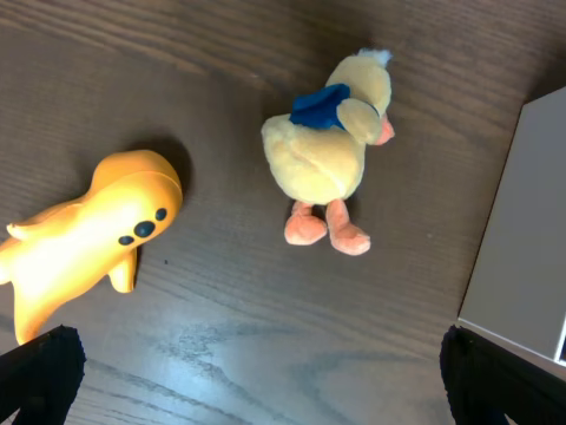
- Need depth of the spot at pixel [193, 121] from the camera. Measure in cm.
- It's roughly 30.6 centimetres from the lens.
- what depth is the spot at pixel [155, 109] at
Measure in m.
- About 0.304 metres from the camera.
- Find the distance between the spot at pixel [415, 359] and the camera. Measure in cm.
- About 31.6 centimetres from the camera.
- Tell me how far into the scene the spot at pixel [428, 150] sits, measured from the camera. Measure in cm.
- That's 32.2 centimetres.
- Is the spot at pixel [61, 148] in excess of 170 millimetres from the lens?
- Yes
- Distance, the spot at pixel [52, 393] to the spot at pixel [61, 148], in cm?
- About 26.6 centimetres, straight-line.
